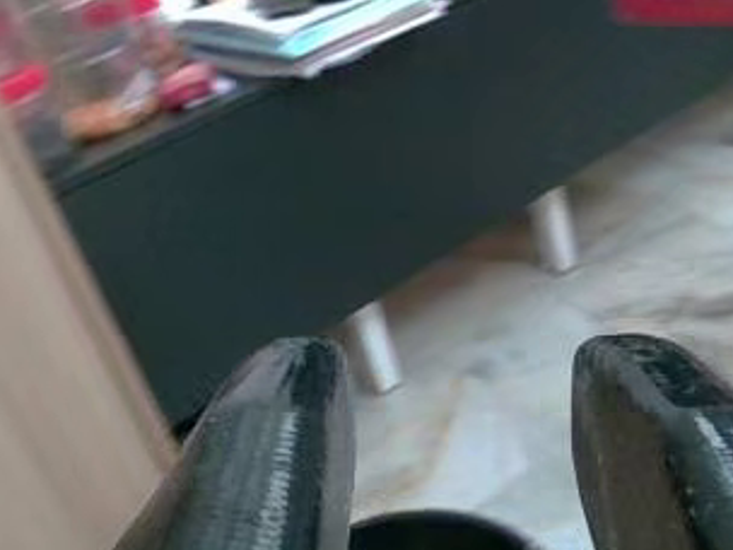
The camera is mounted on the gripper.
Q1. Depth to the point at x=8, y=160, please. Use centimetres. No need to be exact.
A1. 84 centimetres from the camera.

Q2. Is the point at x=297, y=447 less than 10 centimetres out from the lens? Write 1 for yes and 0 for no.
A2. 1

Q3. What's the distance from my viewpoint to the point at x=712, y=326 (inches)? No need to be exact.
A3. Approximately 54 inches.

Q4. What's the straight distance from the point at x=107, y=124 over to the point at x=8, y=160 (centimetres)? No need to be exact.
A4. Straight line: 27 centimetres.

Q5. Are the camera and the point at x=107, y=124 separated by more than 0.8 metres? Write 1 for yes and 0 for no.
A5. 1

